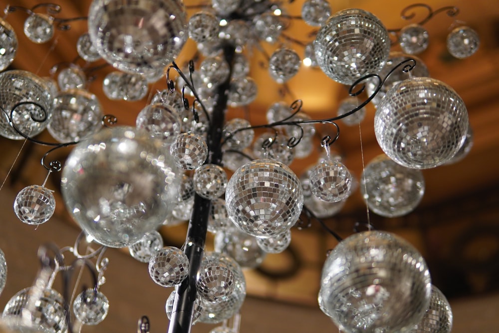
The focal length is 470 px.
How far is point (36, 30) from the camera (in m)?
2.148
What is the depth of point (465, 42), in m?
2.301
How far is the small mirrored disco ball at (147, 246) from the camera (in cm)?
191.4
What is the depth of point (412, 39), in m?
2.205
